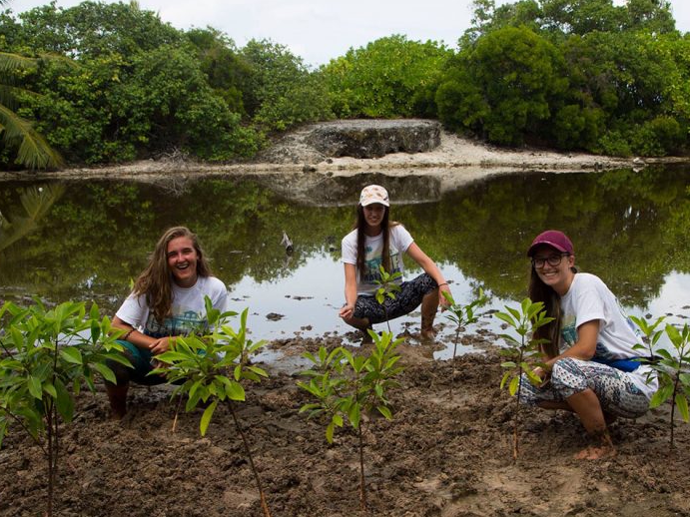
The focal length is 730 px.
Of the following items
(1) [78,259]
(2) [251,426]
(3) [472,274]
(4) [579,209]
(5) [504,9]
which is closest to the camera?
(2) [251,426]

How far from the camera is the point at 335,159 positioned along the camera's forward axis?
29.8 meters

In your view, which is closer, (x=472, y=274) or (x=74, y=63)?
(x=472, y=274)

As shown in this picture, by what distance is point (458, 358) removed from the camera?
5.71m

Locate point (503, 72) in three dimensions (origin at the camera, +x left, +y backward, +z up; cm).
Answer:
(-705, -3213, 827)

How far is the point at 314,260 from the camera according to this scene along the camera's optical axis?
34.0 ft

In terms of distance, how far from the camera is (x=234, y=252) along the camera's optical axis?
11098 mm

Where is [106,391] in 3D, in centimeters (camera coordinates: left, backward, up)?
(165, -507, -92)

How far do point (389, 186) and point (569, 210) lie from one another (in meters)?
7.34

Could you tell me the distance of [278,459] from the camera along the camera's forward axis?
4028 mm

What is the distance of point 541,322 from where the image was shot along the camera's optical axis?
3586 mm

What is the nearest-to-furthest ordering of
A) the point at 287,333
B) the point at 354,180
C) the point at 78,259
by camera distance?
1. the point at 287,333
2. the point at 78,259
3. the point at 354,180

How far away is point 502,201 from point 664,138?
20022 millimetres

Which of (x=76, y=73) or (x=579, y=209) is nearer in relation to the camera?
(x=579, y=209)

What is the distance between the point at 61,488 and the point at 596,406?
274 cm

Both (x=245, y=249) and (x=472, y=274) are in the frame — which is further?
(x=245, y=249)

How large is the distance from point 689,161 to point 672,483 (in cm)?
3226

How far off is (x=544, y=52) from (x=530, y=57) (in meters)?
1.03

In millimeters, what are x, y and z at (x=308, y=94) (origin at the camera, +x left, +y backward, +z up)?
(1593, -31366, 7091)

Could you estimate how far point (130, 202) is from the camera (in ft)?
58.3

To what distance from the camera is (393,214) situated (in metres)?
14.8

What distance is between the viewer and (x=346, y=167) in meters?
28.7

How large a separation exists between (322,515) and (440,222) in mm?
10585
